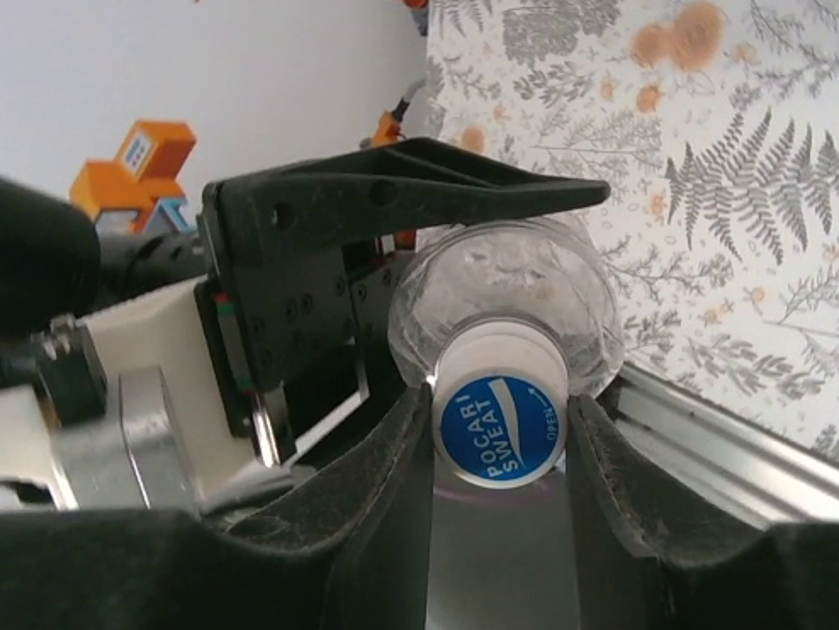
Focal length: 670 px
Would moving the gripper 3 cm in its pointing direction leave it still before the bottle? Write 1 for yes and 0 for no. 0
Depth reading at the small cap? 13.4 cm
